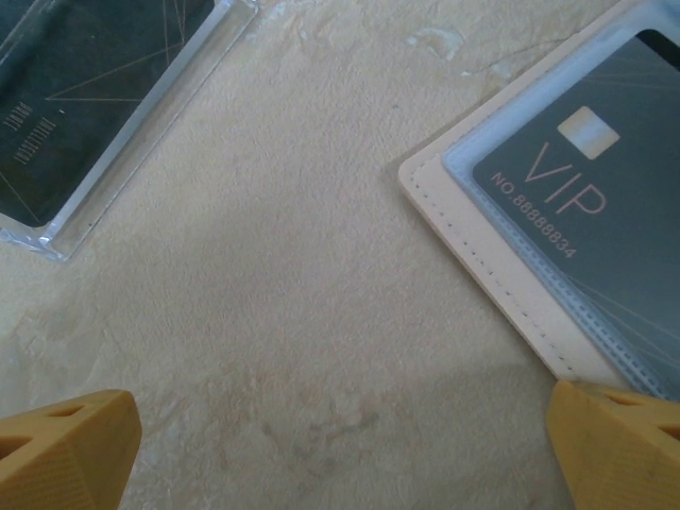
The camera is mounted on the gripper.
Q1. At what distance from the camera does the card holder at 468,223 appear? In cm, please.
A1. Roughly 10.4 centimetres from the viewpoint.

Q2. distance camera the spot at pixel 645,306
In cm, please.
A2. 8.9 centimetres, roughly.

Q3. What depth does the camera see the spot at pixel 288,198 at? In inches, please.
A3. The depth is 4.7 inches.

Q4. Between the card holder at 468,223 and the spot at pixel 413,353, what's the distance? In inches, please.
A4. Around 1.4 inches, point to point.

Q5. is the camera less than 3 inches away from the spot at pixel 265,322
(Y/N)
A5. N

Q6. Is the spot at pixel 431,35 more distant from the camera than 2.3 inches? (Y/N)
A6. Y

